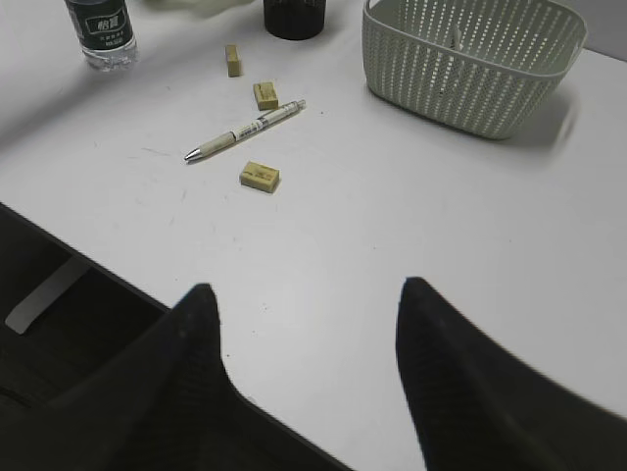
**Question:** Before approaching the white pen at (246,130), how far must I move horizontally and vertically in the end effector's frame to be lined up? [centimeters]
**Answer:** Left: 5.8cm, down: 4.8cm.

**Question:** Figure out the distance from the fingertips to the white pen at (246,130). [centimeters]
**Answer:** 38.7cm.

